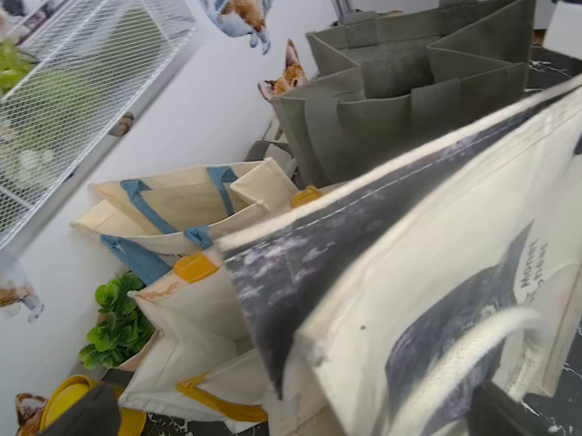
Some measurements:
(1) How far into the scene is the spot at pixel (43, 310), counting from the camera?
A. 60 cm
B. 152 cm
C. 243 cm
D. 95 cm
Solution: A
(2) I want to know how far the spot at pixel (197, 325) is from the camera.
A. 49 cm
B. 72 cm
C. 105 cm
Solution: A
(3) Seen from the camera, which is farther off, the spot at pixel (288, 131) or the spot at pixel (217, 111)?
A. the spot at pixel (217, 111)
B. the spot at pixel (288, 131)
Solution: A
(4) Which is the closer of the two, the spot at pixel (575, 225) or the spot at pixel (577, 340)?
A. the spot at pixel (577, 340)
B. the spot at pixel (575, 225)
Solution: B
(5) How far off is the spot at pixel (128, 87) from whoever took this picture?
A. 122 cm
B. 30 cm
C. 48 cm
D. 76 cm
Solution: C
(6) What is the direct line distance between the spot at pixel (43, 310) and the spot at pixel (128, 87)?
A. 214 cm
B. 37 cm
C. 67 cm
D. 119 cm
Solution: B
